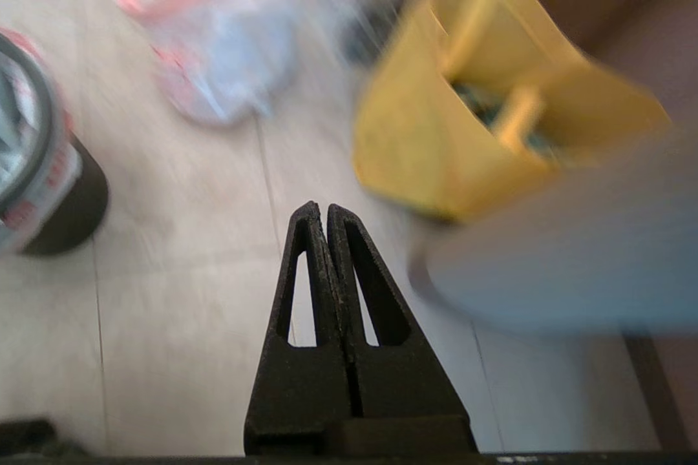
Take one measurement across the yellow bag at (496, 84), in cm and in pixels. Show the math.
Actual span ~ 33.7 cm
Opposite edges: (354, 153), (575, 47)
Apparent span = sqrt((575 - 354)**2 + (153 - 47)**2) = 245 px
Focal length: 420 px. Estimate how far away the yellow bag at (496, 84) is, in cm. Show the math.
Depth = focal length * actual span / apparent span = 420 * 33.7 / 245 = 57.8 cm
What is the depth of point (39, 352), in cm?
62.6
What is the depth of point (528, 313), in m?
0.483
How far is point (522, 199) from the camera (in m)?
0.445
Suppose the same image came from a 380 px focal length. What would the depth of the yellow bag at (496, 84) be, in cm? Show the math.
Depth = focal length * actual span / apparent span = 380 * 33.7 / 245 = 52.3 cm
